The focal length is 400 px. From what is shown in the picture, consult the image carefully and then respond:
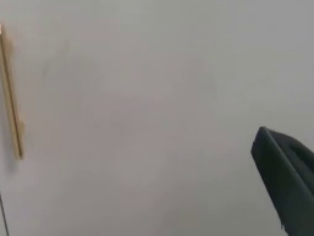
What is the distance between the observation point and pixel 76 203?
497 millimetres

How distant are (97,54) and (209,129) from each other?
154 millimetres

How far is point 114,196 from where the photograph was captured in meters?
0.498

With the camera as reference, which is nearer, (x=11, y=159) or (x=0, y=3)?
(x=0, y=3)

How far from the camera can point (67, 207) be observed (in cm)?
50.0

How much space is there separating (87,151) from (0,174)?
0.111 meters

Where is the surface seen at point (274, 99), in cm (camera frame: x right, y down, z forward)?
(11.7, -1.7, 44.4)

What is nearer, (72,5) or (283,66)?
(72,5)

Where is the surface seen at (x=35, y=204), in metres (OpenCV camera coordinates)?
(-0.156, 0.112, 0.490)

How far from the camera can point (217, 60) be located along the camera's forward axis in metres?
0.407

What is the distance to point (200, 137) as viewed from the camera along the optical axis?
460 millimetres

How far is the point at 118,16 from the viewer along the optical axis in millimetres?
365

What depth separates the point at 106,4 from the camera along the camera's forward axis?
35.6 cm

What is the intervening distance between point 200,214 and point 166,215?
45mm

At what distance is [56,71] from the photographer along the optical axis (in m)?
0.386

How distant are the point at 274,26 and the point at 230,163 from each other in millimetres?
166

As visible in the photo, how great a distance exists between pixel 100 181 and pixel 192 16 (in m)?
0.219

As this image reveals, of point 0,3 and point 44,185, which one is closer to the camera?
point 0,3

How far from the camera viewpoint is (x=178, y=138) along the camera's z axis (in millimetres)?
457

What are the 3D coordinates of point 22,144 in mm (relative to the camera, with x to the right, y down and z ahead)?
(-151, 30, 430)

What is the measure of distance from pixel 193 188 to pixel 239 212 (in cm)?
8.0
